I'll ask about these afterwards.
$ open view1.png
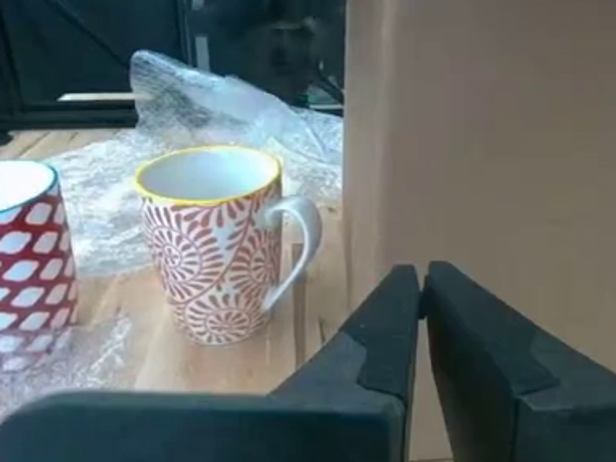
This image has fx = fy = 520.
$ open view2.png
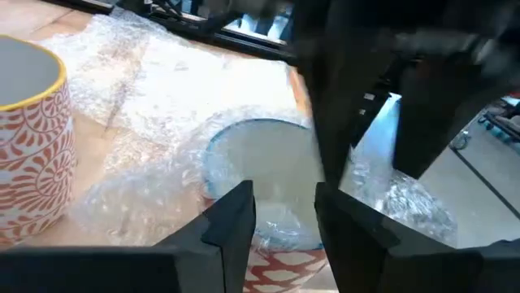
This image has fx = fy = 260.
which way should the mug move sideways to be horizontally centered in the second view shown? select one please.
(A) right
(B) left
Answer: A
